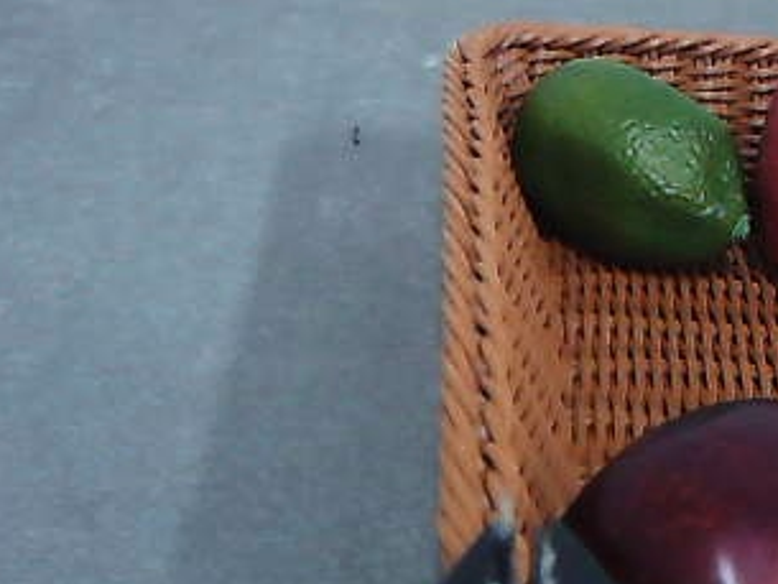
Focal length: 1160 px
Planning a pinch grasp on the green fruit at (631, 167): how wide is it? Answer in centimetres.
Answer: 5.7
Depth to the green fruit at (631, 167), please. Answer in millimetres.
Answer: 349
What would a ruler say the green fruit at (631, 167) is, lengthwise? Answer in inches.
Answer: 3.2
